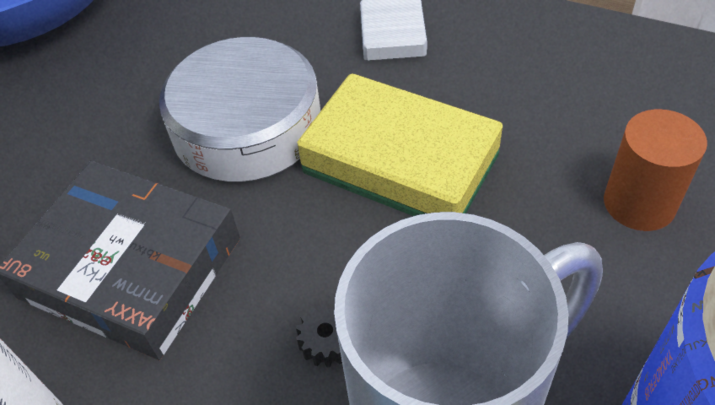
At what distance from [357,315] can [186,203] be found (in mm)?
142

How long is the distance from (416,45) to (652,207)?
0.169 meters

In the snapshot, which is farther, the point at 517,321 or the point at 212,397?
the point at 212,397

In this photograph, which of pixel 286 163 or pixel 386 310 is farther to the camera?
pixel 286 163

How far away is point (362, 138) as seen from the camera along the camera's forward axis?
0.377 m

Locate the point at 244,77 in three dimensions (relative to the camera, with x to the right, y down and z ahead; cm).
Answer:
(-6.1, -6.7, 39.6)

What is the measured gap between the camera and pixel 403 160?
36.6cm

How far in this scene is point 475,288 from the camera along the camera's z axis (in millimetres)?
267

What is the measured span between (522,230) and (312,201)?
0.109 meters

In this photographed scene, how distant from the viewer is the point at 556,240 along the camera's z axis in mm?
362

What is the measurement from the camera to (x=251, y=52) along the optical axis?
408 millimetres

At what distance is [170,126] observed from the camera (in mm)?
382

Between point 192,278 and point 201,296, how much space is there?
1.7 centimetres

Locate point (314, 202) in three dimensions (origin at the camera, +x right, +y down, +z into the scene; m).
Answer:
(-0.022, 0.000, 0.386)

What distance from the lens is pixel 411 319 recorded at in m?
0.287

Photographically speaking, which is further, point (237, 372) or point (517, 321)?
point (237, 372)

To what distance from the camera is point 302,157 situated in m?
0.386
